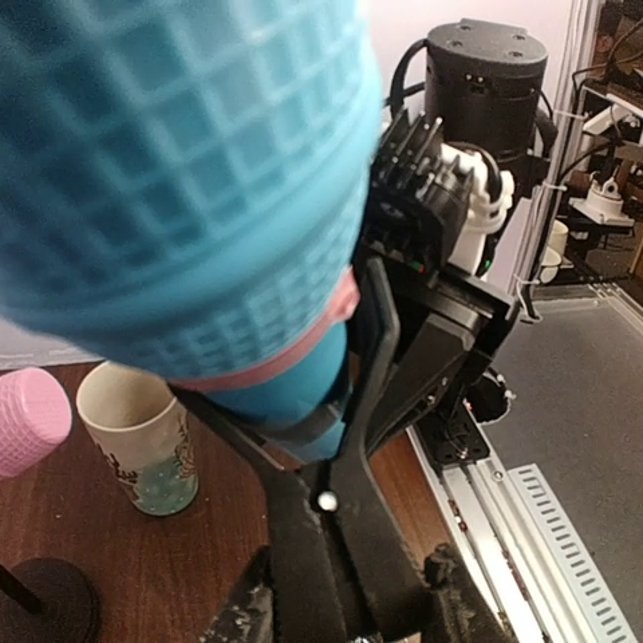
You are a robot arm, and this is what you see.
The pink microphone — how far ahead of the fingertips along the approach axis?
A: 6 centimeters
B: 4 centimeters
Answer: A
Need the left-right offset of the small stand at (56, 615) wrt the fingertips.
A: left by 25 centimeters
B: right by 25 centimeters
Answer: A
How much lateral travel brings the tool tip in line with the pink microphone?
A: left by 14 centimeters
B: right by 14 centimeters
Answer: A
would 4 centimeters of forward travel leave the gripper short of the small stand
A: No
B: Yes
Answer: B
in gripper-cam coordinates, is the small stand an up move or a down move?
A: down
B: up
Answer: A
